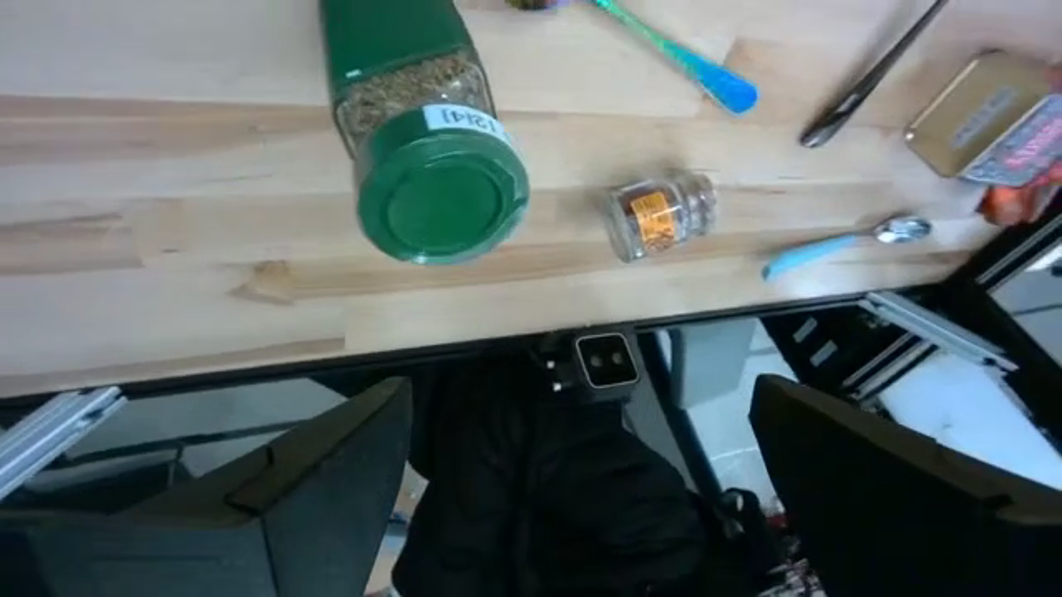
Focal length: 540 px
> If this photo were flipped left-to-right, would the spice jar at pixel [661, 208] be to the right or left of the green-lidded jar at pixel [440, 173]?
left
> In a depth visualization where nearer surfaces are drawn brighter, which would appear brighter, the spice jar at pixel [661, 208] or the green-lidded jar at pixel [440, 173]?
the green-lidded jar
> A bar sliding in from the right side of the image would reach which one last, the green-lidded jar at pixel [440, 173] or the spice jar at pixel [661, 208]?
the green-lidded jar
